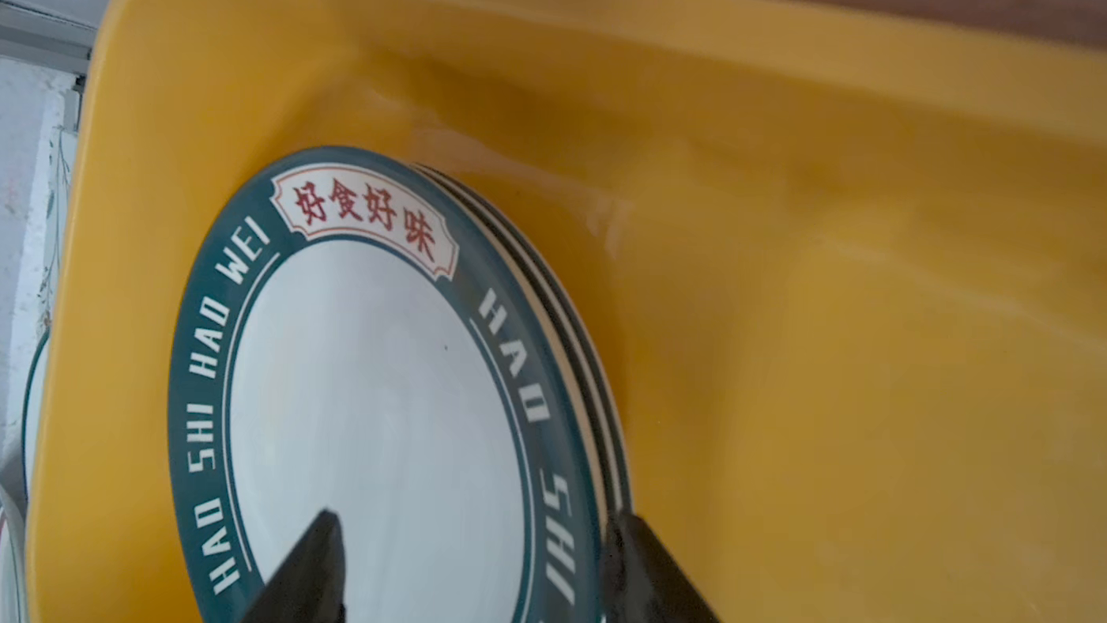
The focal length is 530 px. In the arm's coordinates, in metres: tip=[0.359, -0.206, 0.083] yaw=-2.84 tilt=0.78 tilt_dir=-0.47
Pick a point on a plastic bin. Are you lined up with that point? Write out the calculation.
Plastic bin: pixel (875, 315)
Going straight down, the gripper lands at: (538, 497)
Offset right in the image ~ 0.061 m
Offset up in the image ~ 0.037 m
Image right, in the arm's axes = (cos(yaw), sin(yaw)) = (cos(-2.84), sin(-2.84)) = (-0.955, -0.297)
Image up, in the arm's axes = (-sin(yaw), cos(yaw)) = (0.297, -0.955)
Move = offset right * image right + offset up * image up = 0.061 * (-0.955, -0.297) + 0.037 * (0.297, -0.955) = (-0.047, -0.053) m
New position = tip + move = (0.359, -0.206) + (-0.047, -0.053) = (0.312, -0.259) m
Distance to move = sqrt((-0.047)**2 + (-0.053)**2) = 0.071 m
Lined up (within 0.02 m)? 0.071 >= 0.02, so no
